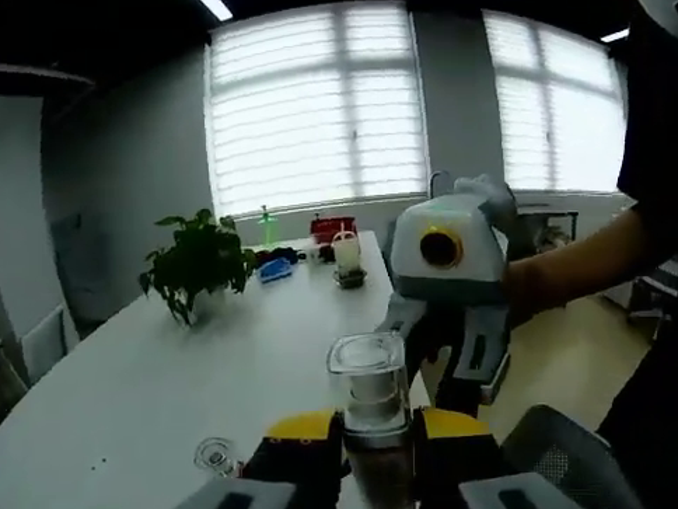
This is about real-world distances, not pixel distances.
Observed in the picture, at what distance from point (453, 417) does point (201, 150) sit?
104.15 inches

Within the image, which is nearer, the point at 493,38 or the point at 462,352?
the point at 462,352

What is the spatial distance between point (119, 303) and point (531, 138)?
4448 millimetres

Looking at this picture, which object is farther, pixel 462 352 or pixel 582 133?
pixel 582 133

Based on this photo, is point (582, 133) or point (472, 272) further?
point (582, 133)

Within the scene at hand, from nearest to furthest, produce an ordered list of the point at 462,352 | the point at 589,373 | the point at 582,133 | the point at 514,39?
the point at 462,352
the point at 589,373
the point at 514,39
the point at 582,133

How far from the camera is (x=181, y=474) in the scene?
12.60 inches

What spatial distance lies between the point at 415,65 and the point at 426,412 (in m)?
2.596

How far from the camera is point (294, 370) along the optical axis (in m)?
0.585

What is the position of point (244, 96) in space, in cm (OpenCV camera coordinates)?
(-82.3, -133.1, 215.2)

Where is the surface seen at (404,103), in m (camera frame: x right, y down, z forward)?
(0.493, -1.235, 2.135)

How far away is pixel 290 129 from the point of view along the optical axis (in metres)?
2.224

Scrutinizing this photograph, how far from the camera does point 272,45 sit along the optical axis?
2.028 m

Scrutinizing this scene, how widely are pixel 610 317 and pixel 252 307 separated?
2646 mm

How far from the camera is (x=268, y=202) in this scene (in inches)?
93.78

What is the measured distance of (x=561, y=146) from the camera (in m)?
2.097

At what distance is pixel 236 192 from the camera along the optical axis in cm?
236.5

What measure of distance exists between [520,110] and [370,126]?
137.8cm

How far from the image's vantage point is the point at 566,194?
2.169 meters

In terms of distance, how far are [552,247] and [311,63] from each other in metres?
2.417

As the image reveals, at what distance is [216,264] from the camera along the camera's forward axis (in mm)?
825

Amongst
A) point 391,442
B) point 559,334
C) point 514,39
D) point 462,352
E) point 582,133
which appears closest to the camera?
point 391,442

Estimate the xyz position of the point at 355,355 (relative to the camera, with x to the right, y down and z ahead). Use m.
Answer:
(0.005, 0.036, 0.101)
